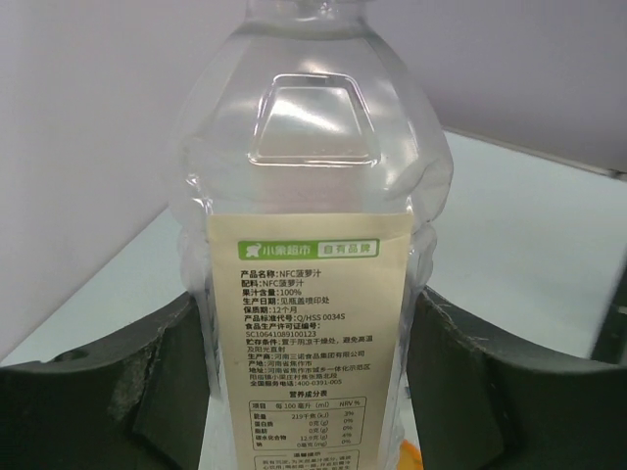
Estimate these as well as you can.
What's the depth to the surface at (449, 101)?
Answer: Roughly 0.723 metres from the viewpoint.
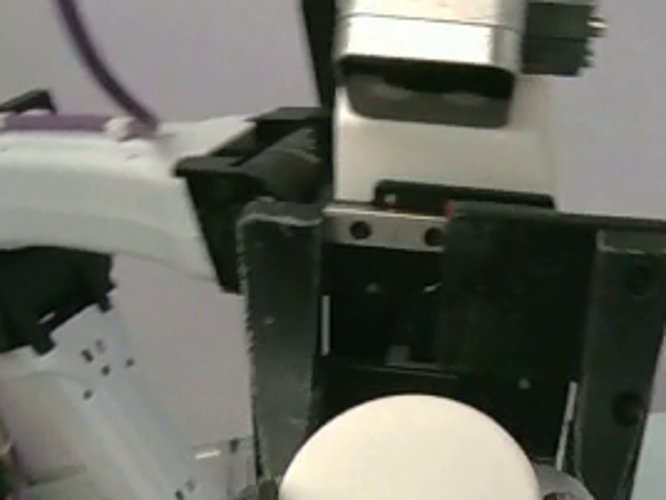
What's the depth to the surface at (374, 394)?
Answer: Roughly 0.285 metres from the viewpoint.
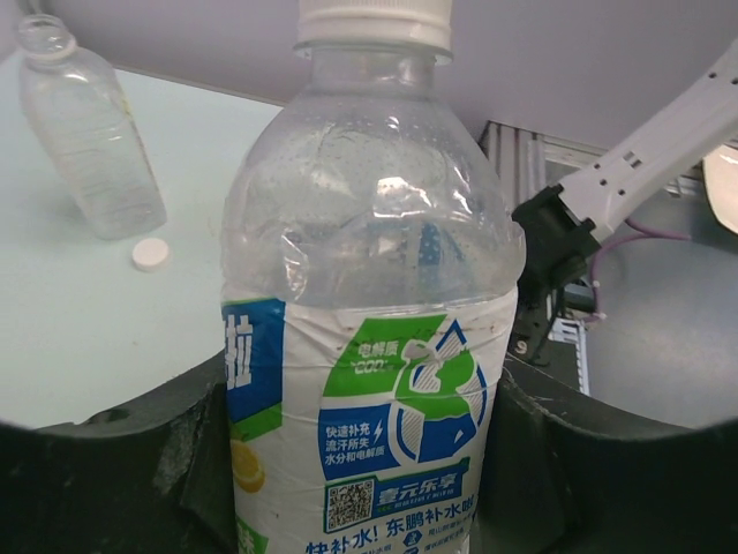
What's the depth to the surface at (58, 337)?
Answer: Roughly 0.456 metres from the viewpoint.
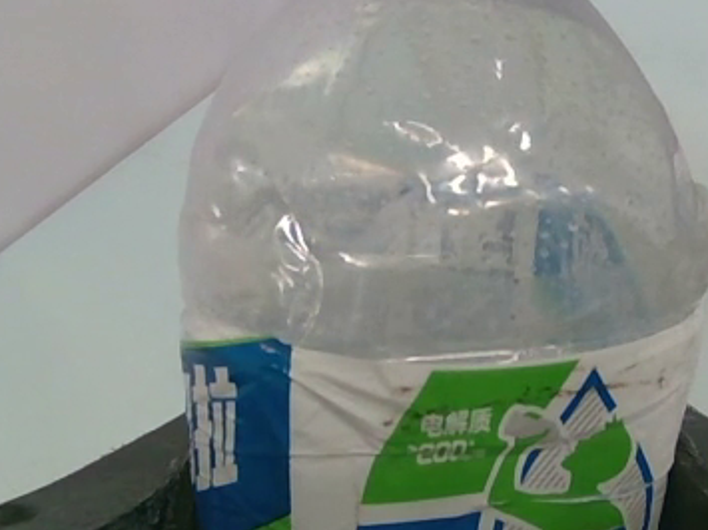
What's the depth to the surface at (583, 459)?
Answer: Roughly 0.087 metres from the viewpoint.
